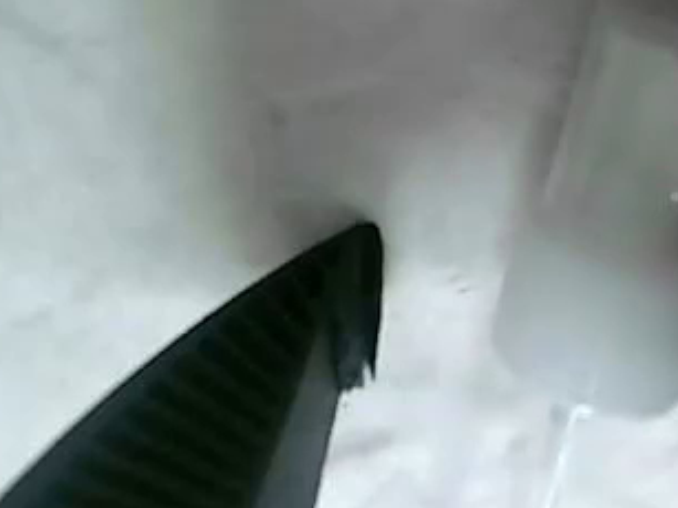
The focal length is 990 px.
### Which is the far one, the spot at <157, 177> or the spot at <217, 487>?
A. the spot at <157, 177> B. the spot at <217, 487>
A

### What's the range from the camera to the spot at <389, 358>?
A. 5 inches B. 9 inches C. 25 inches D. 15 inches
A

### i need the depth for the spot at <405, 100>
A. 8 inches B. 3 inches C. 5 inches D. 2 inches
C

